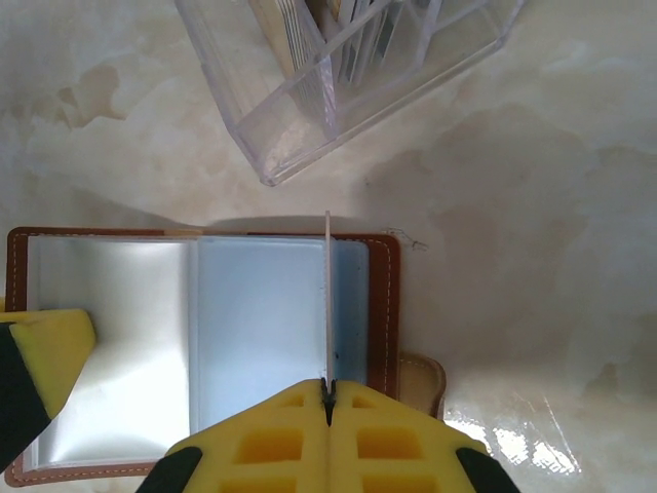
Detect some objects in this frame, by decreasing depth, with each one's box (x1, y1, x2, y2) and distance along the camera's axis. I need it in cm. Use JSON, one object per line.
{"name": "clear plastic organizer", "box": [177, 0, 526, 186], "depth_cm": 15.4}
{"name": "brown leather card holder", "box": [5, 227, 445, 487], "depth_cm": 13.7}

